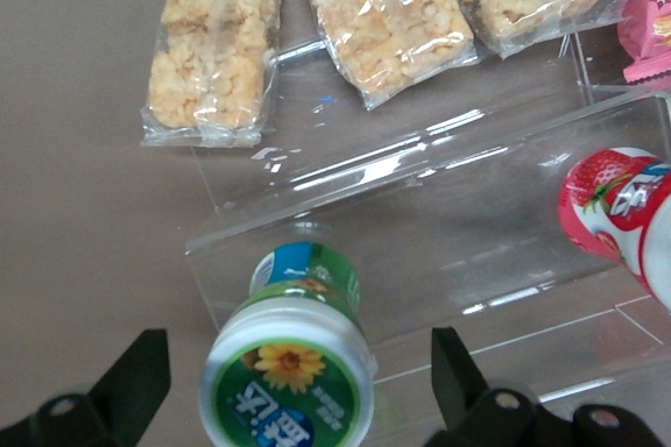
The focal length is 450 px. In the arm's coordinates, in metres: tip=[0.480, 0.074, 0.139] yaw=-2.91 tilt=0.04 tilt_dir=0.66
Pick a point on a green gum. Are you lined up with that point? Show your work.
Green gum: at (290, 369)
Going straight down, the gripper lands at: (304, 332)
Offset right in the image ≈ -0.002 m
Offset up in the image ≈ -0.001 m
Image right, in the arm's axes = (cos(yaw), sin(yaw)) = (cos(-2.91), sin(-2.91)) = (-0.973, -0.230)
Image up, in the arm's axes = (-sin(yaw), cos(yaw)) = (0.230, -0.973)
Move = offset right × image right + offset up × image up = -0.002 × (-0.973, -0.230) + (-0.001) × (0.230, -0.973) = (0.002, 0.001) m
Target = tip + move = (0.480, 0.074) + (0.002, 0.001) = (0.482, 0.075) m
Length of the move = √(0.002² + 0.001²) = 0.002 m
Lined up (within 0.02 m)? 0.002 < 0.02, so yes
